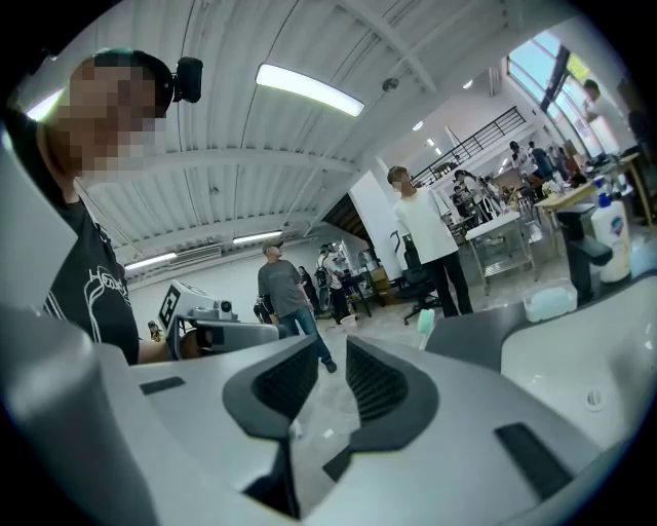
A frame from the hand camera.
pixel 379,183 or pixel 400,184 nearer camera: pixel 400,184
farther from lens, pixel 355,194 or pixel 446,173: pixel 446,173
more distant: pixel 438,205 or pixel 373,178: pixel 373,178
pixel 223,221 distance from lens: 2.7 meters
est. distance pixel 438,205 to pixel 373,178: 2.1 meters
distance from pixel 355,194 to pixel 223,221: 2.8 meters
